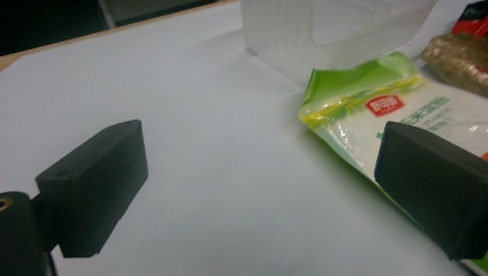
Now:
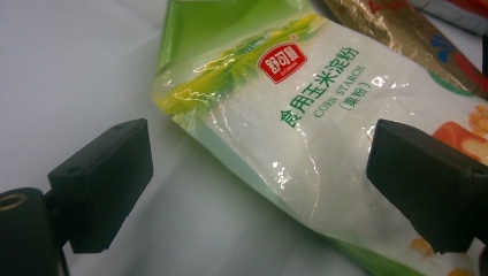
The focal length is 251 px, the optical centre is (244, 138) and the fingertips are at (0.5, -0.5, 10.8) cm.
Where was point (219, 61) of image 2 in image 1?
[339, 102]
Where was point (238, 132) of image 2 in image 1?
[346, 138]
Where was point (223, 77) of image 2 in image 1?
[340, 110]
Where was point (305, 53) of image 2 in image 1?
[404, 101]
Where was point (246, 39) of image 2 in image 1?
[359, 91]
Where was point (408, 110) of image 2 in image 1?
[480, 134]
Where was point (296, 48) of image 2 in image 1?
[396, 98]
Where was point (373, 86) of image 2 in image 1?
[455, 120]
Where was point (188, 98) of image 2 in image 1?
[317, 118]
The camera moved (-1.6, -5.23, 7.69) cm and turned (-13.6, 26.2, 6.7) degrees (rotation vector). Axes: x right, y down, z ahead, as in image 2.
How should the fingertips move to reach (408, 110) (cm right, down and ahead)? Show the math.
Match in image 1: (480, 134)
Lens distortion: small
Without the rotation = (480, 134) rotated by (13.6, -26.2, -6.7) degrees = (321, 64)
Shift in x = 321 − 408 = -87 px
Pixels from centre = 321 − 244 = 77 px
Depth = (focal length × move right − pixels from centre × move ahead) / shift = (251 × (-1.6) − 77 × 7.69) / (-87) = (-401.6 − 592.13) / (-87) = -993.73 / (-87) = 11.4 cm
Right of the camera = (x − centre x) × depth / focal length = (408 − 244) × 11.4 / 251 = 7.4 cm
Down from the camera = (y − centre y) × depth / focal length = (110 − 138) × 11.4 / 251 = -1.3 cm
From the fingertips = (right, down, depth) − fingertips = (7.4, -1.3, 11.4) − (0.5, -0.5, 10.8) = (6.9, -0.8, 0.6) cm
Between the fingers? no
